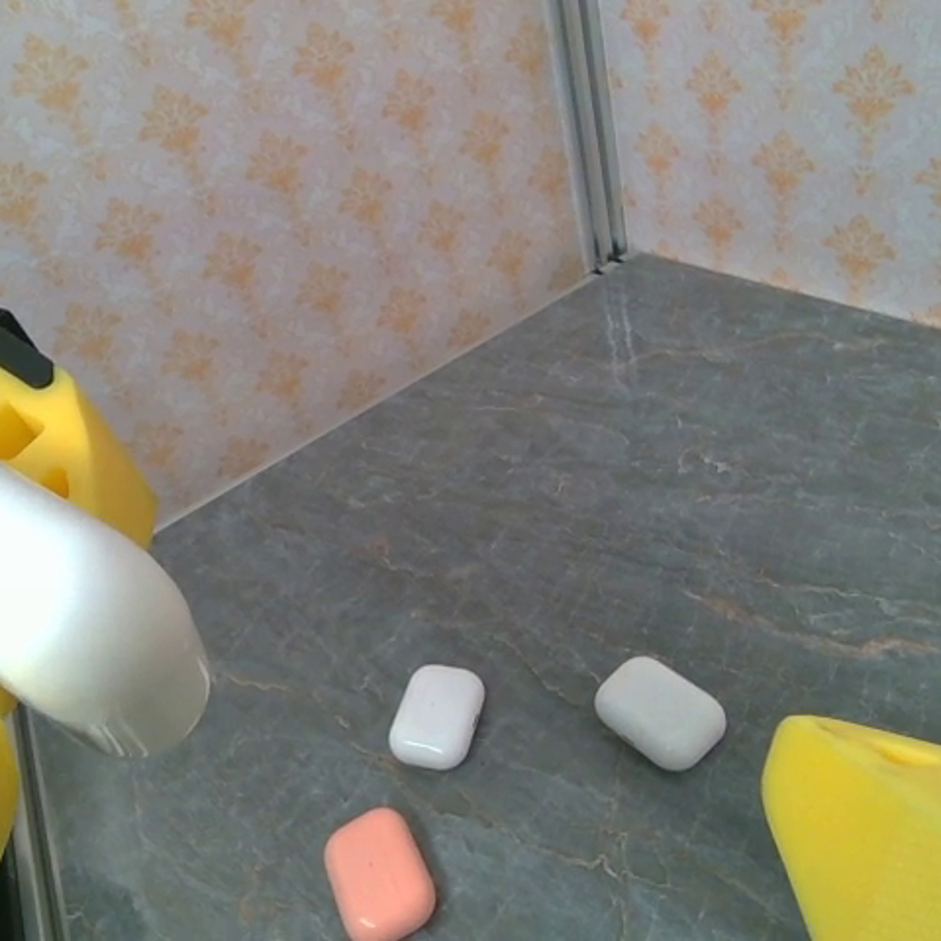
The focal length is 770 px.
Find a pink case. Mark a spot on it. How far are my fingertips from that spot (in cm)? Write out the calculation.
Where the fingertips would meet: at (391, 752), depth ≈ 9.3 cm
Pink case: at (377, 873), depth ≈ 35.7 cm
Forward = object depth - fingertip depth = 35.7 - 9.3 = 26.4 cm
Right of the fingertips ≈ -0.5 cm
Down from the fingertips ≈ 15.7 cm
Straight-line distance = √(forward² + right² + down²) = √(26.4² + (-0.5)² + 15.7²) = 30.7 cm
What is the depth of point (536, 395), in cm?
66.3
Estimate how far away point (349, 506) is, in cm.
61.7
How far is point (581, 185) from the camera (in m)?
0.834
